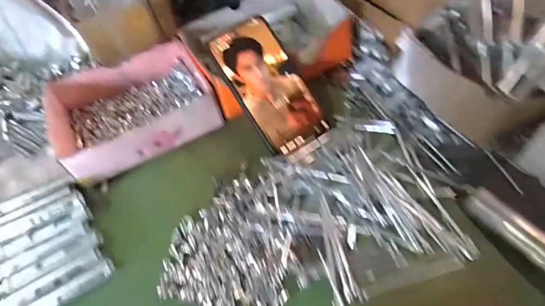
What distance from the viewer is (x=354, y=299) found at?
0.264 metres

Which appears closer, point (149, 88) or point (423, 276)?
point (423, 276)

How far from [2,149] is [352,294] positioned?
0.456m

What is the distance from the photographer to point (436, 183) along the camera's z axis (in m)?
0.312

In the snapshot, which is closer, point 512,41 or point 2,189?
point 512,41

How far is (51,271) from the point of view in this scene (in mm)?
304

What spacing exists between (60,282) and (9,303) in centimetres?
4.5

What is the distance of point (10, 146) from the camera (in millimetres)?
423

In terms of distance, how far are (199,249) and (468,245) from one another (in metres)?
0.235

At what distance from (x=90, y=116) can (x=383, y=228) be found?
0.374 meters

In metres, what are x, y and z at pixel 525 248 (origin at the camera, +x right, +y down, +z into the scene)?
(0.197, 0.075, 0.256)

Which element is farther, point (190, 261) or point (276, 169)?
point (276, 169)

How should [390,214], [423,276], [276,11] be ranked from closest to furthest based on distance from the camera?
[423,276]
[390,214]
[276,11]

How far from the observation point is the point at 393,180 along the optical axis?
315 mm

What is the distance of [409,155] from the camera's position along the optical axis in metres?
0.330

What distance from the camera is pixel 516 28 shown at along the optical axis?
0.318 meters

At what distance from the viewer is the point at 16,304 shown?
29.1 cm

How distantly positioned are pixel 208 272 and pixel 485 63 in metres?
0.326

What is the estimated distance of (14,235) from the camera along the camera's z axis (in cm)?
32.7

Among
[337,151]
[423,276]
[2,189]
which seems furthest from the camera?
[2,189]

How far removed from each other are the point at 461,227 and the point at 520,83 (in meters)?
0.140

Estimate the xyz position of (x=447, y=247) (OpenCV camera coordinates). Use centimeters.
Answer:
(14.7, 8.0, 27.6)

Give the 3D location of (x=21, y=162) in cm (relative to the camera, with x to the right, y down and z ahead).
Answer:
(-30.6, 1.2, 39.8)
